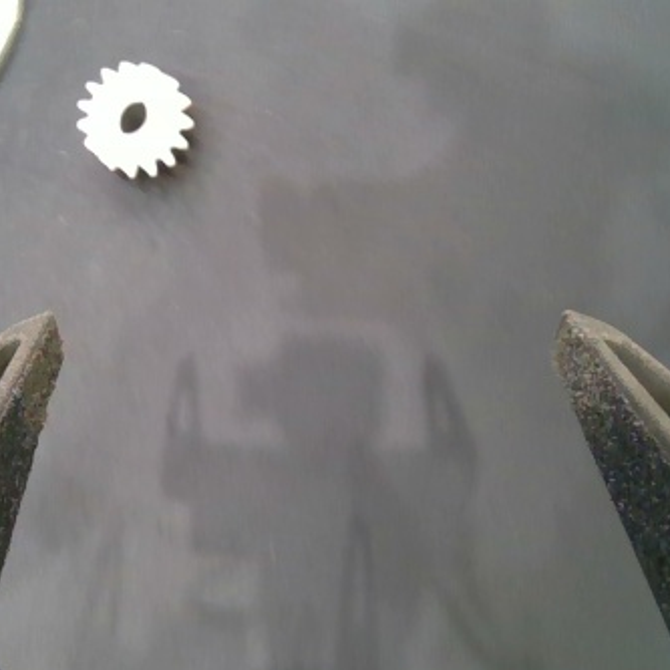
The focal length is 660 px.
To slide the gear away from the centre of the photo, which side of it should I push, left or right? Right.
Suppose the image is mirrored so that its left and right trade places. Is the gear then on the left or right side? Right.
